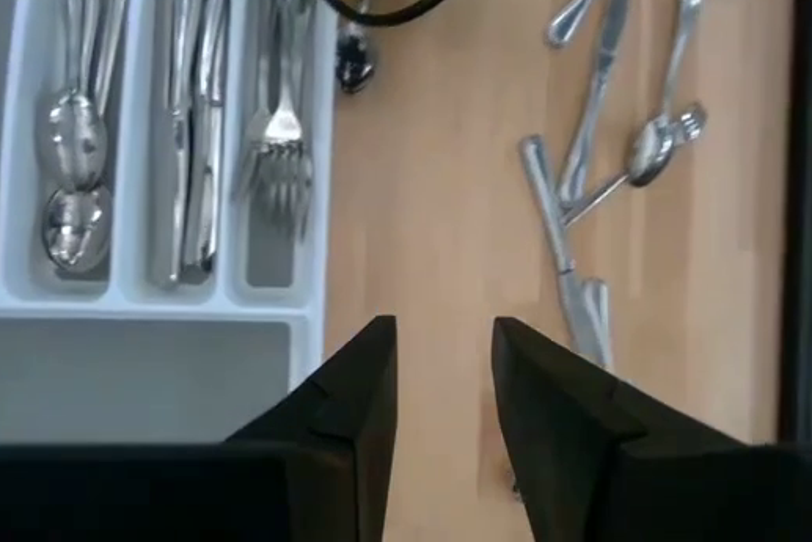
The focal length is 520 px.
**Question:** how far in front of the tool tip is the silverware handle at <106, 79>, along the approach
Use mm. Roughly is fine.
**Answer:** Roughly 248 millimetres.

**Question:** What about the spoon at <77, 211>, within 100 millimetres of the jaw tips?
**Answer:** Nope.

**Question:** How much farther forward along the gripper's pointing direction is the knife at <577, 164> than the fingertips in mm? Roughly is fine.
**Answer:** Roughly 317 millimetres.

**Question:** From the wrist cam's point of view, where is the silverware handle at <106, 79> relative to the gripper's aim, horizontally and vertically in mm? Roughly is fine.
**Answer:** 195 millimetres left; 50 millimetres up.

**Question:** Is the knife at <577, 164> further left than the gripper is?
**Answer:** Nope.

